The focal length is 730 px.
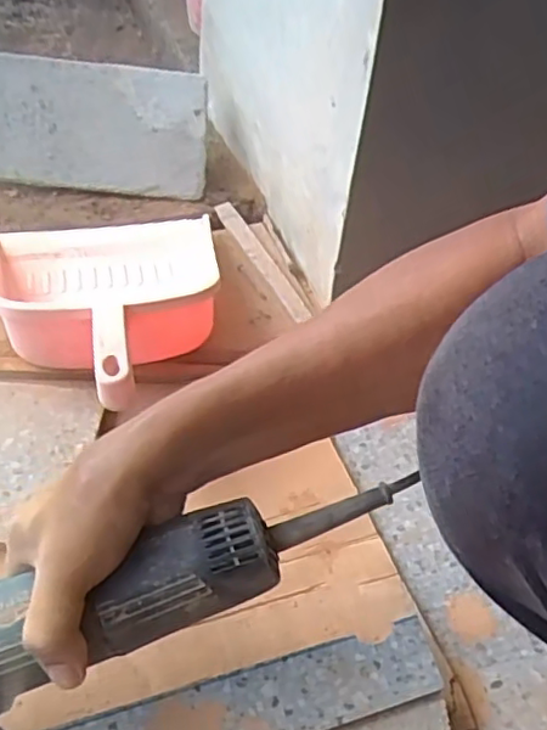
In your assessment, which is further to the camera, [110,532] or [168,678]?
[168,678]

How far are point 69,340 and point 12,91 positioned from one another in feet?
1.13

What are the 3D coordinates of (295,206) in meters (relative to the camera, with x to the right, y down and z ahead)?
(0.023, -0.157, 0.750)

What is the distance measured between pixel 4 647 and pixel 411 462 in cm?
36.4

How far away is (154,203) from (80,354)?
249 mm

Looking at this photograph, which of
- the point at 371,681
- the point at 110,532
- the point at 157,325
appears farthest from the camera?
the point at 157,325

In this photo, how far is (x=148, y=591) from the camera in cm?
37.3

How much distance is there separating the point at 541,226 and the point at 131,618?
0.967ft

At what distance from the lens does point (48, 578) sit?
0.35 metres

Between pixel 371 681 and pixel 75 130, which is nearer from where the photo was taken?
pixel 371 681

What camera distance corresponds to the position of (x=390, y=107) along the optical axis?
59.8 centimetres

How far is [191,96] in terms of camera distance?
2.697 ft

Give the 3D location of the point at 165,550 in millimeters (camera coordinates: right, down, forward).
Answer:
(-58, 100, 381)

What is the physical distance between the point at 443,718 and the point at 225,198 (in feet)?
1.94

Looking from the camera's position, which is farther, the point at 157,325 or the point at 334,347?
the point at 157,325

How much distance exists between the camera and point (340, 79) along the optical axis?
624mm

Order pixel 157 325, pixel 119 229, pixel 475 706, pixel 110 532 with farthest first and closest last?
pixel 119 229
pixel 157 325
pixel 475 706
pixel 110 532

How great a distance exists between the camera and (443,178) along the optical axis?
0.68 meters

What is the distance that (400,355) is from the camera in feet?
1.27

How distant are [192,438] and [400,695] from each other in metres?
0.20

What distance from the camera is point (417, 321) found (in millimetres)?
386

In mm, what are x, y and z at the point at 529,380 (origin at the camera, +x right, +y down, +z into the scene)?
(76, 5, 215)

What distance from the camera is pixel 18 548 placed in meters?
0.39
